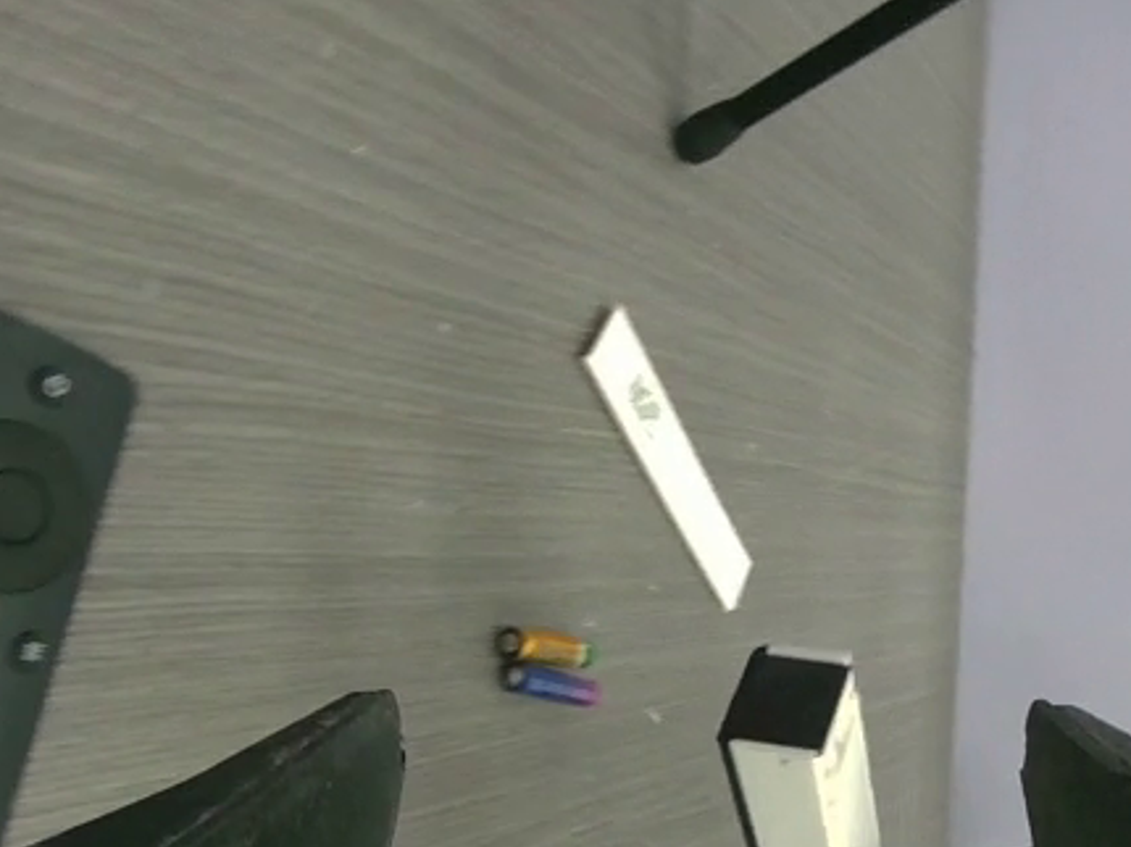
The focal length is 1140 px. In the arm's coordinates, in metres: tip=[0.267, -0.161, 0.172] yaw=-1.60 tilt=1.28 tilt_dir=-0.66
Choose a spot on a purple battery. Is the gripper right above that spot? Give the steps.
Purple battery: at (529, 679)
Where the gripper would land: (27, 674)
Gap right in the picture ≈ 0.164 m
Gap up in the picture ≈ -0.013 m
Picture right, in the arm's axes = (cos(yaw), sin(yaw)) = (cos(-1.60), sin(-1.60)) = (-0.029, -1.000)
Picture up, in the arm's axes = (-sin(yaw), cos(yaw)) = (1.000, -0.029)
Move = gap right × picture right + gap up × picture up = 0.164 × (-0.029, -1.000) + (-0.013) × (1.000, -0.029) = (-0.018, -0.164) m
Target = tip + move = (0.267, -0.161) + (-0.018, -0.164) = (0.249, -0.325) m
Distance to move = √((-0.018)² + (-0.164)²) = 0.165 m
Lined up (within 0.02 m)? 0.165 ≥ 0.02, so no
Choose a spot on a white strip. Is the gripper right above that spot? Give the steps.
White strip: at (616, 361)
Where the gripper would land: (27, 674)
Gap right in the picture ≈ 0.218 m
Gap up in the picture ≈ 0.098 m
Picture right, in the arm's axes = (cos(yaw), sin(yaw)) = (cos(-1.60), sin(-1.60)) = (-0.029, -1.000)
Picture up, in the arm's axes = (-sin(yaw), cos(yaw)) = (1.000, -0.029)
Move = gap right × picture right + gap up × picture up = 0.218 × (-0.029, -1.000) + 0.098 × (1.000, -0.029) = (0.092, -0.221) m
Target = tip + move = (0.267, -0.161) + (0.092, -0.221) = (0.359, -0.382) m
Distance to move = √(0.092² + (-0.221)²) = 0.239 m
Lined up (within 0.02 m)? 0.239 ≥ 0.02, so no
